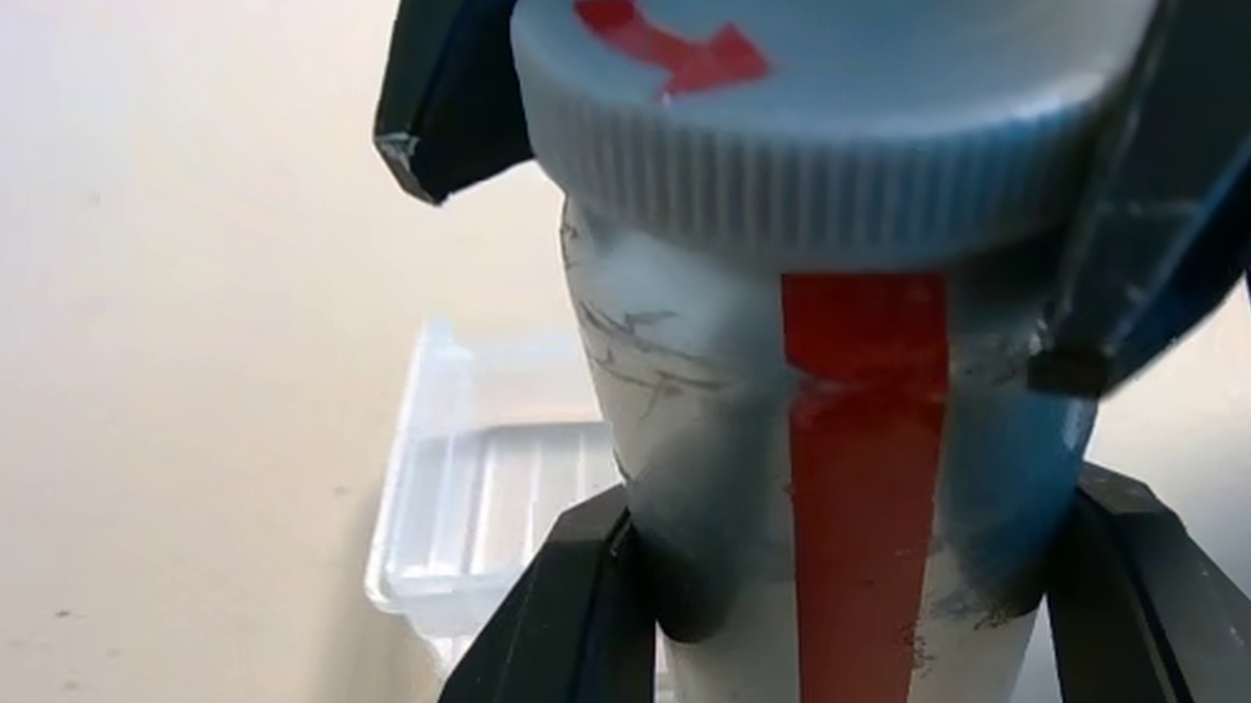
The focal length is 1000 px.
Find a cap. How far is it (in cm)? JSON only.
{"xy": [815, 66], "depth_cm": 6.6}
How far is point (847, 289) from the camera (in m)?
0.070
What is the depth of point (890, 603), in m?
0.094
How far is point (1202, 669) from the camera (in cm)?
8.1
